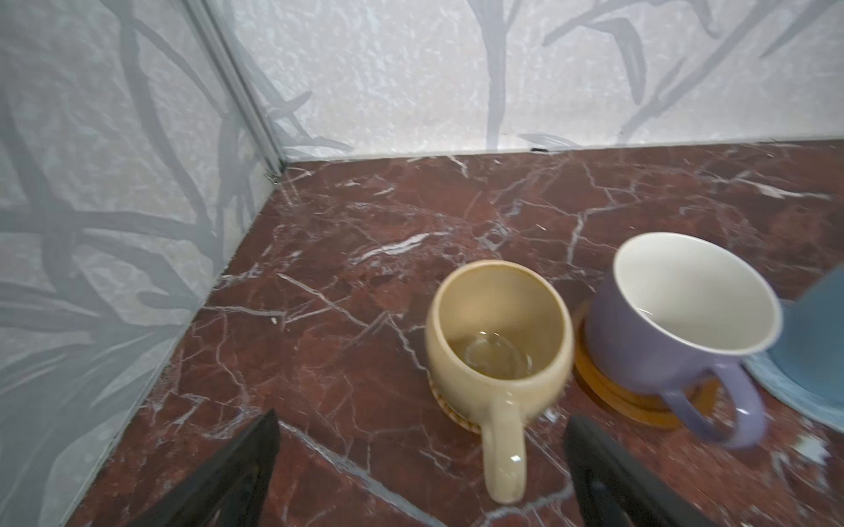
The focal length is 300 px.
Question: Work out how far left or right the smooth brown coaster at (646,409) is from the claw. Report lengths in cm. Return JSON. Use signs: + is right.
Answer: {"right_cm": 17.5}

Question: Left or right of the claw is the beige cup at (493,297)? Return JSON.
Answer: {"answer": "right"}

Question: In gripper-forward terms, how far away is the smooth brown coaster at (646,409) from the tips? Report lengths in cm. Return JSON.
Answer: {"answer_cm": 9.2}

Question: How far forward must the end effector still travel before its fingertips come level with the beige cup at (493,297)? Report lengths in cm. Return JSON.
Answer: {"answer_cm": 13.8}

